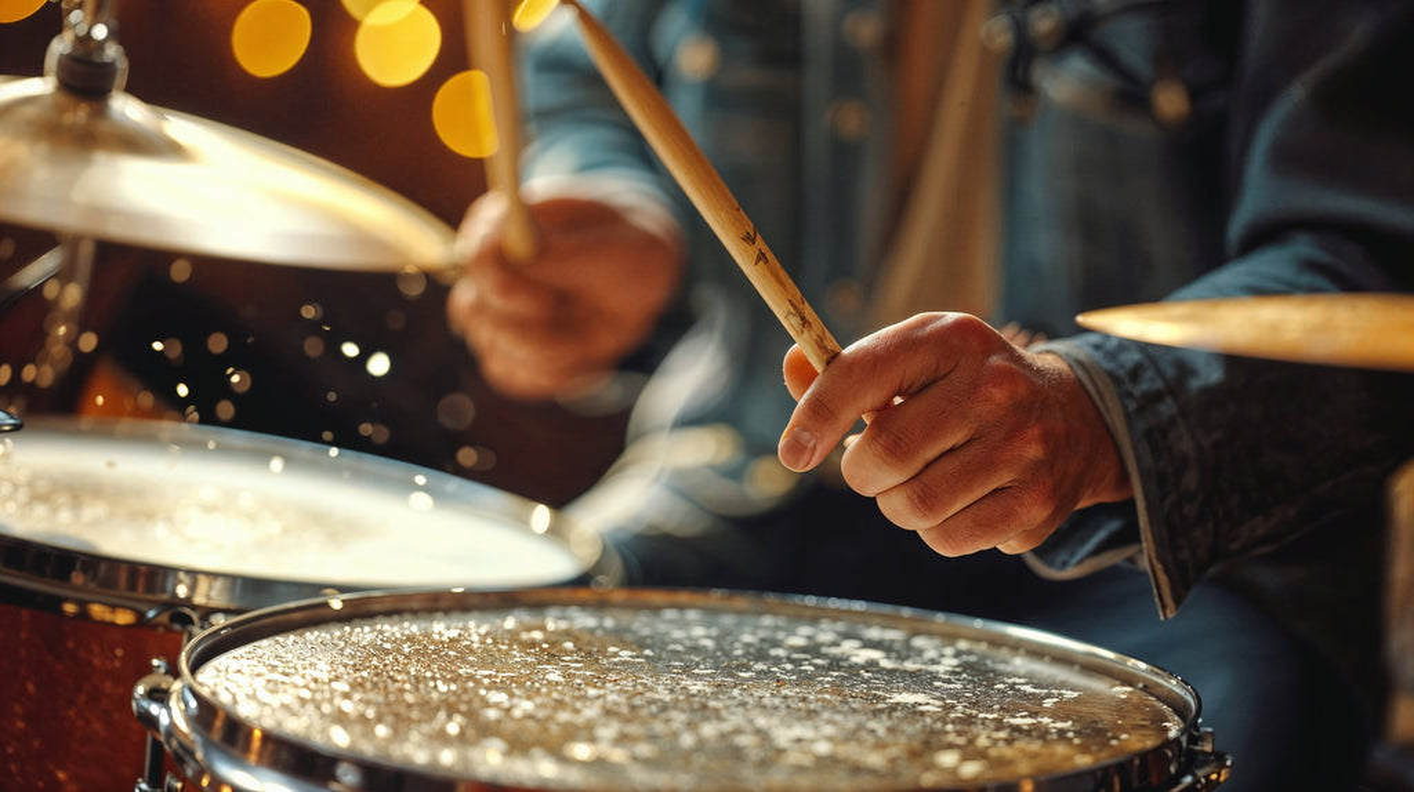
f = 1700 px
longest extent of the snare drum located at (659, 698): 14.2 inches.
